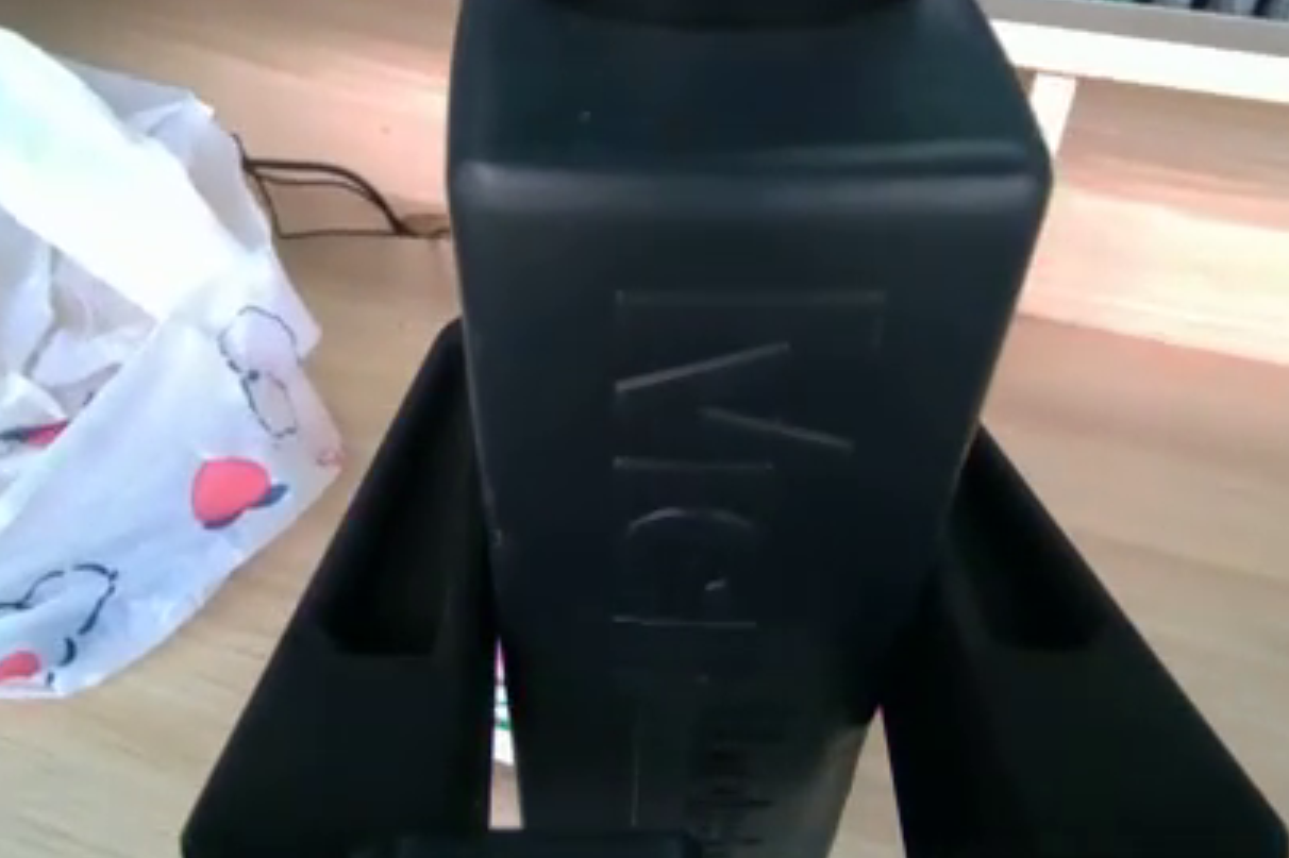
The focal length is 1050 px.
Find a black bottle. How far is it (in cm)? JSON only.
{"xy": [748, 192], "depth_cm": 5.5}
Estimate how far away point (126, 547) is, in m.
0.328
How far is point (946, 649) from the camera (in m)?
0.082
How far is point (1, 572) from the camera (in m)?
0.311
